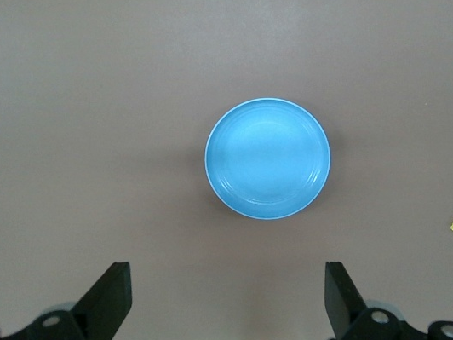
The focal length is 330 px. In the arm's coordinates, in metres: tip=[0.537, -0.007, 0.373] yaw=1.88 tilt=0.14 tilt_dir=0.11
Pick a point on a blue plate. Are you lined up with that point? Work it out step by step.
Blue plate: at (267, 159)
Going straight down, the gripper lands at: (249, 130)
Error right in the picture ≈ 0.028 m
Error up in the picture ≈ -0.049 m
Picture right, in the arm's axes = (cos(yaw), sin(yaw)) = (cos(1.88), sin(1.88)) = (-0.304, 0.953)
Picture up, in the arm's axes = (-sin(yaw), cos(yaw)) = (-0.953, -0.304)
Move = error right * picture right + error up * picture up = 0.028 * (-0.304, 0.953) + (-0.049) * (-0.953, -0.304) = (0.038, 0.042) m
Goal = tip + move = (0.537, -0.007) + (0.038, 0.042) = (0.575, 0.035) m
Length of the move = sqrt(0.038^2 + 0.042^2) = 0.057 m
Lined up (within 0.02 m)? 0.057 >= 0.02, so no
